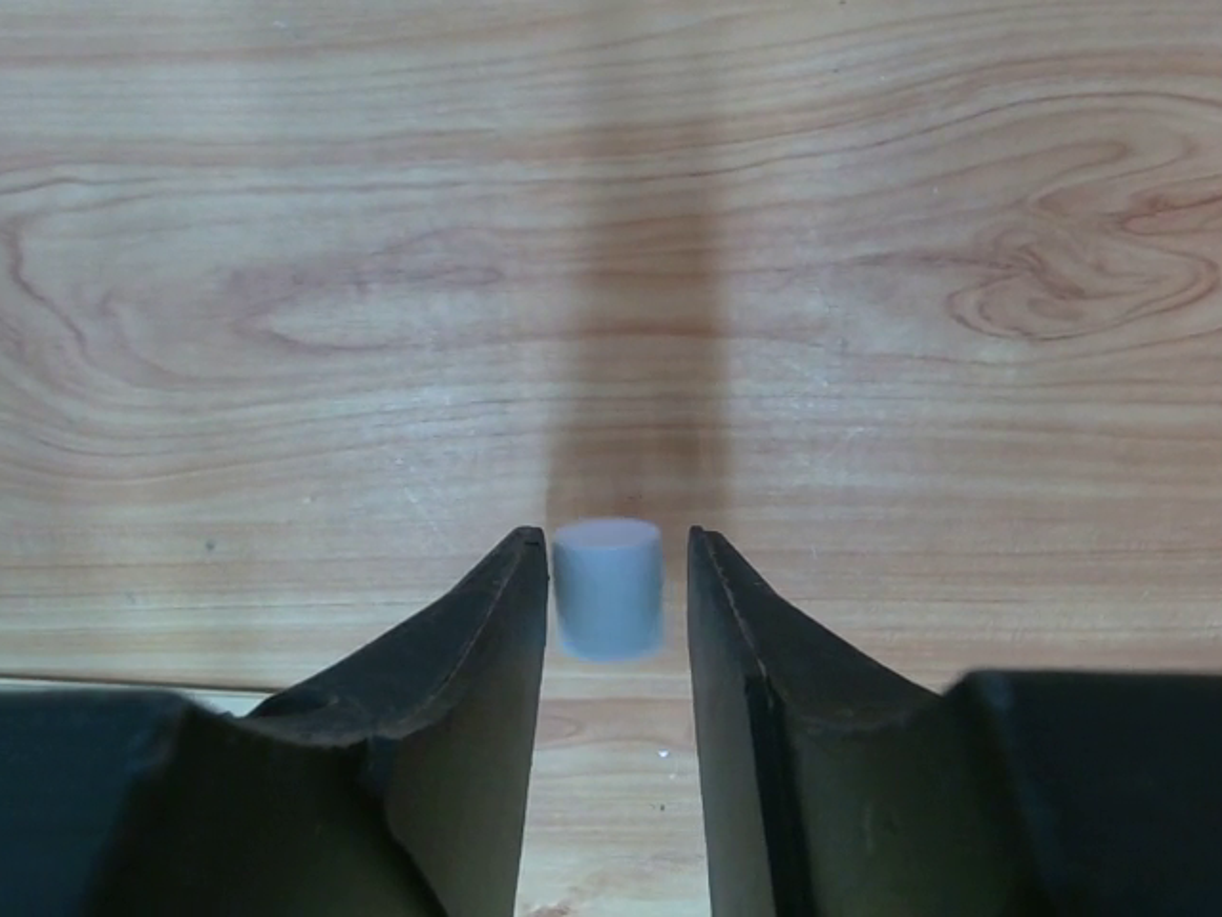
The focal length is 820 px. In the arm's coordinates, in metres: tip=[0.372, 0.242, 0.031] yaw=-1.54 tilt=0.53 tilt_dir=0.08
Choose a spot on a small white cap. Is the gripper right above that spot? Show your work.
Small white cap: at (604, 549)
Where the gripper would land: (583, 553)
Gap right in the image ≈ 0.005 m
Gap up in the image ≈ 0.006 m
Image right, in the arm's axes = (cos(yaw), sin(yaw)) = (cos(-1.54), sin(-1.54)) = (0.031, -1.000)
Image up, in the arm's axes = (-sin(yaw), cos(yaw)) = (1.000, 0.031)
Move = gap right × image right + gap up × image up = 0.005 × (0.031, -1.000) + 0.006 × (1.000, 0.031) = (0.006, -0.005) m
New position = tip + move = (0.372, 0.242) + (0.006, -0.005) = (0.378, 0.237) m
Length of the move = √(0.006² + (-0.005)²) = 0.008 m
Lined up (within 0.02 m)? 0.008 < 0.02, so yes
